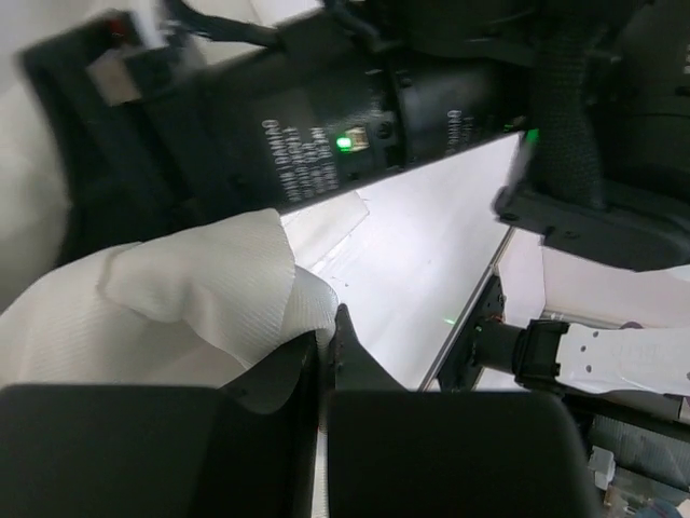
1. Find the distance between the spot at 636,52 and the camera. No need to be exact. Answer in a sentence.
In camera coordinates, the spot at 636,52 has a depth of 127 mm.
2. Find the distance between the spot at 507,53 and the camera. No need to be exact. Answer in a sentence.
In camera coordinates, the spot at 507,53 has a depth of 115 mm.
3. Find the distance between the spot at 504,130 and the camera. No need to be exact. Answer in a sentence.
In camera coordinates, the spot at 504,130 has a depth of 150 mm.
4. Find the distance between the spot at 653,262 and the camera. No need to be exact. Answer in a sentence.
In camera coordinates, the spot at 653,262 has a depth of 132 mm.
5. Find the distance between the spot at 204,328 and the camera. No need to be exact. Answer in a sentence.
In camera coordinates, the spot at 204,328 has a depth of 113 mm.
